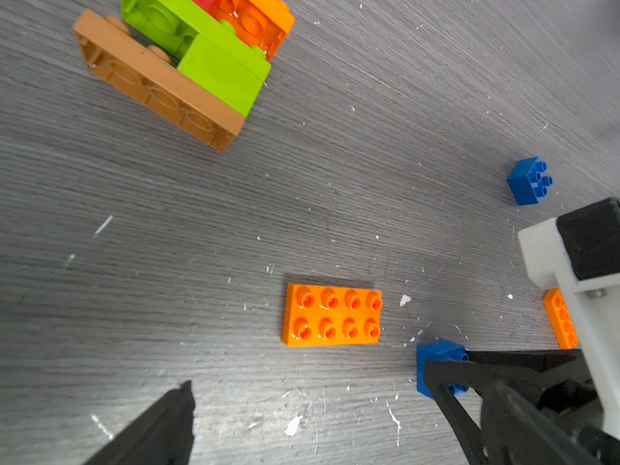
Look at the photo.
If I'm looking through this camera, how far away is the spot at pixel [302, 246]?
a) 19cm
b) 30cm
a

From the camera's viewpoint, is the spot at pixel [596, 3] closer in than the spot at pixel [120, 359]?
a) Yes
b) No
b

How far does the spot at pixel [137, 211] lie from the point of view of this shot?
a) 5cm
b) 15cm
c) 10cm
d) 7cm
b

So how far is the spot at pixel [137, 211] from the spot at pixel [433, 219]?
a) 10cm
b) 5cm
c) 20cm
c

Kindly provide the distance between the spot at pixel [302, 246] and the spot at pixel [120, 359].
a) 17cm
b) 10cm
b

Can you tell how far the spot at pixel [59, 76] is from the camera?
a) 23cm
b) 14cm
b

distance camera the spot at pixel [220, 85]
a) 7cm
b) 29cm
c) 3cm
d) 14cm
d

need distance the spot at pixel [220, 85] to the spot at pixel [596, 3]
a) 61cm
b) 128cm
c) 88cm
a

